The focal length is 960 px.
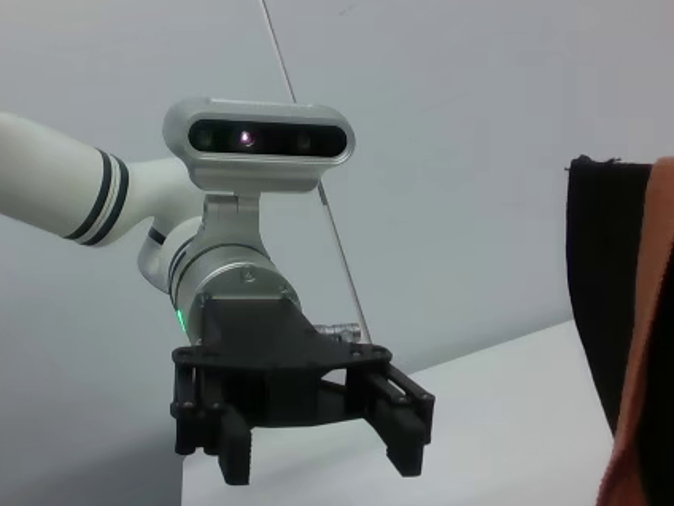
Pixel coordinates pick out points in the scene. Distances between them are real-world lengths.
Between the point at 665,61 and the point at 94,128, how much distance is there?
510 millimetres

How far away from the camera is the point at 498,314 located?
2.908 feet

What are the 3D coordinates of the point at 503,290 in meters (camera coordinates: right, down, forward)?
(0.150, 0.034, 0.885)

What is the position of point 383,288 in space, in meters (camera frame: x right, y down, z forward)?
(0.042, 0.032, 0.864)

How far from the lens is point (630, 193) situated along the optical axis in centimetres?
32.4

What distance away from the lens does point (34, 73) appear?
787 millimetres

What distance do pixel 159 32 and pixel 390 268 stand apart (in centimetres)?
28.6

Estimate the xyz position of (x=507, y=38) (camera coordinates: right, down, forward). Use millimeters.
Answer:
(150, -189, 860)

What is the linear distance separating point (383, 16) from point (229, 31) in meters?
0.134

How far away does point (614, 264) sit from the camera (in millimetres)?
341

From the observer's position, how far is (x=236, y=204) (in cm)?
56.1

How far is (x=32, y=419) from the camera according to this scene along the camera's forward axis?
0.812 m

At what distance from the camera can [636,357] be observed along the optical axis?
305mm

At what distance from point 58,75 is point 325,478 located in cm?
39.5

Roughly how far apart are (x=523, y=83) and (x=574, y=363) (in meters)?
0.259

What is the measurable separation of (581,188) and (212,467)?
1.634ft

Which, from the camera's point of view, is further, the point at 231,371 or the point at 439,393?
the point at 439,393

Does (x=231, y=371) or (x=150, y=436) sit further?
(x=150, y=436)

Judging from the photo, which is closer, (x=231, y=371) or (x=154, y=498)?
(x=231, y=371)

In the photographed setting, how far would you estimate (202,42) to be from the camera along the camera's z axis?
809mm

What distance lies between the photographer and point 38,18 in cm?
78.3
